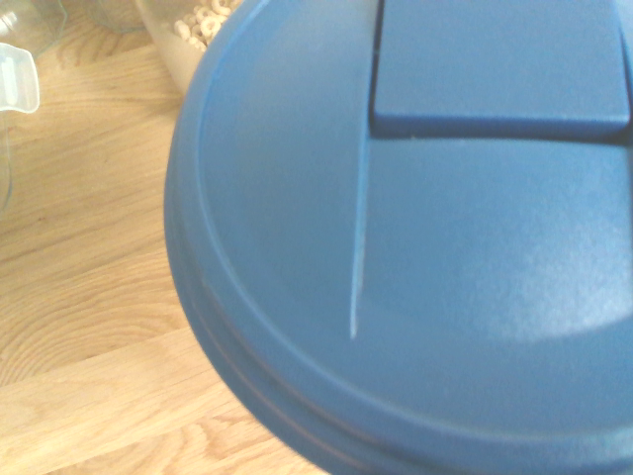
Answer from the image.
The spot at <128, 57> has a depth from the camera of 0.40 m.
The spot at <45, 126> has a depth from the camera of 0.38 m.
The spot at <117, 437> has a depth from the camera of 0.30 m.
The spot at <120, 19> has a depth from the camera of 0.40 m.
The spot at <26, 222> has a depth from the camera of 0.35 m.
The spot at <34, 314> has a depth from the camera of 0.33 m.
